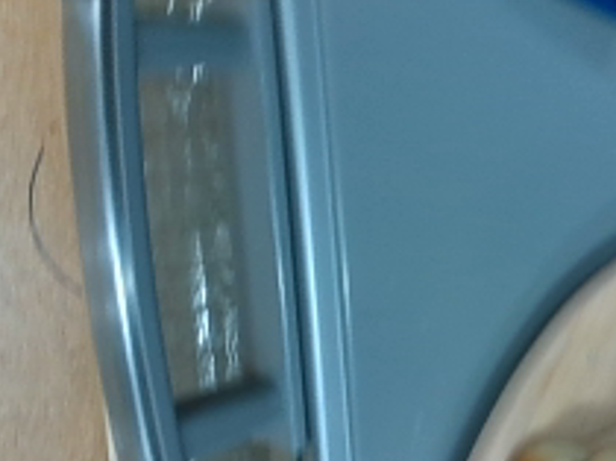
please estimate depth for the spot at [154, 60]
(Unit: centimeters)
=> 21.8
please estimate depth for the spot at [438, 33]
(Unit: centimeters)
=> 24.6
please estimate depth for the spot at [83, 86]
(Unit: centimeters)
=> 21.4
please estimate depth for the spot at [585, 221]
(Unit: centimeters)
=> 27.1
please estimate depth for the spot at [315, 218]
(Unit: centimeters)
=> 24.3
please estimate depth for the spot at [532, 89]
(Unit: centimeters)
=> 25.9
